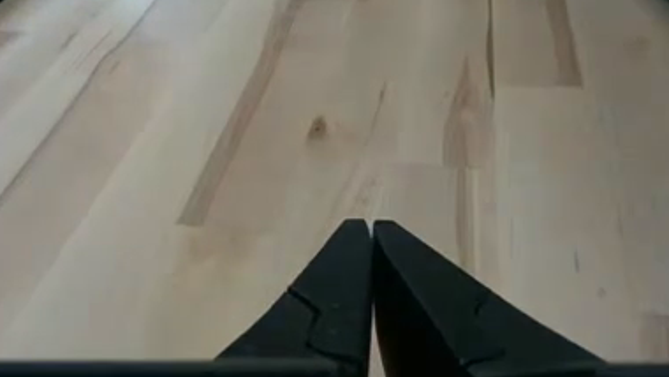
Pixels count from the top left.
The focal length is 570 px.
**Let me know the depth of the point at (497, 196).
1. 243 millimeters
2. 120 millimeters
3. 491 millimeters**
1.

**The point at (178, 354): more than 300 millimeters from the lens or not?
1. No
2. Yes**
1.

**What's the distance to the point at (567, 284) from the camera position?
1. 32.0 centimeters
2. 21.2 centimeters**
2.

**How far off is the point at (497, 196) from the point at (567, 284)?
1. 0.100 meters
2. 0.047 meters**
2.

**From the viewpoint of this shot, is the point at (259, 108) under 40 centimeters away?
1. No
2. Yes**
2.

